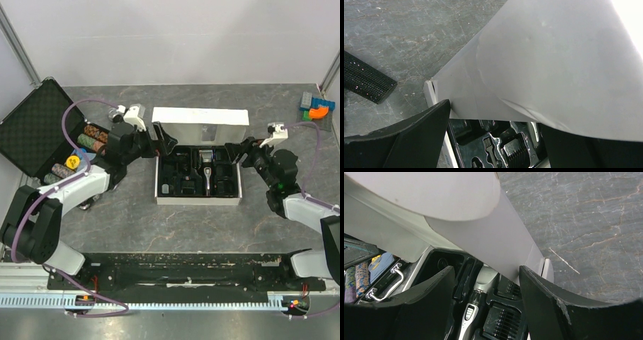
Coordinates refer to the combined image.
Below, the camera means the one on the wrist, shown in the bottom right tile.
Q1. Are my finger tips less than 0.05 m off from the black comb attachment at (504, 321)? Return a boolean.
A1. false

